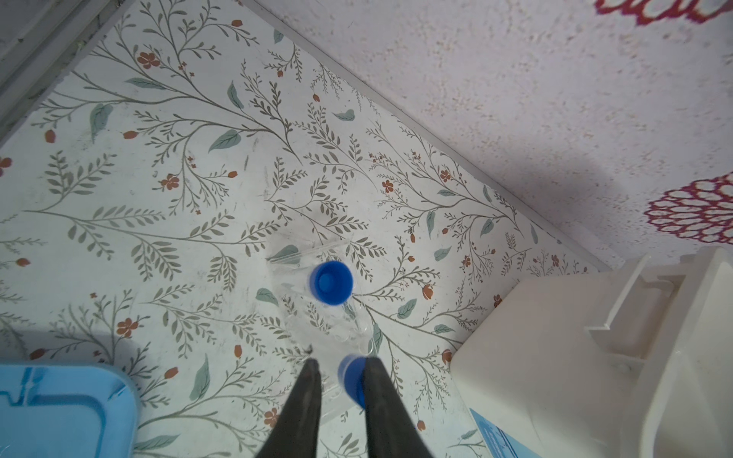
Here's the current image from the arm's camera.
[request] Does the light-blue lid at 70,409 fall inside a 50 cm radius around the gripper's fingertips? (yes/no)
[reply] yes
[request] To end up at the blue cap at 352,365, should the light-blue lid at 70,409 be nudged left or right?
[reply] right
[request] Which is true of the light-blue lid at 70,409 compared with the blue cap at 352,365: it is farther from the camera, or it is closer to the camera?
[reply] farther
